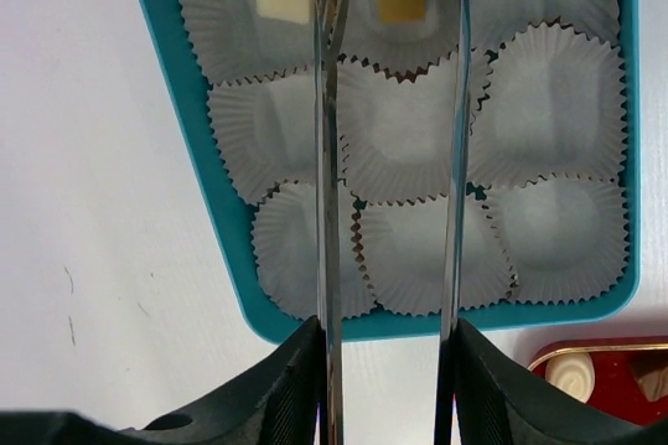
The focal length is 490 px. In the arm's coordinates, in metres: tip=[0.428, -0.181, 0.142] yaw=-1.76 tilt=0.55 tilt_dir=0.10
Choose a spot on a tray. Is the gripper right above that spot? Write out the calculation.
Tray: pixel (612, 300)
Where the gripper would land: (424, 231)
Error right in the image: about 0.088 m
Error up in the image: about -0.018 m
Image right, in the arm's axes = (cos(yaw), sin(yaw)) = (cos(-1.76), sin(-1.76)) = (-0.188, -0.982)
Image up, in the arm's axes = (-sin(yaw), cos(yaw)) = (0.982, -0.188)
Move = error right * image right + error up * image up = 0.088 * (-0.188, -0.982) + (-0.018) * (0.982, -0.188) = (-0.034, -0.083) m
New position = tip + move = (0.428, -0.181) + (-0.034, -0.083) = (0.394, -0.264) m
Distance to move = sqrt((-0.034)^2 + (-0.083)^2) = 0.090 m
Lined up (within 0.02 m)? 0.090 >= 0.02, so no
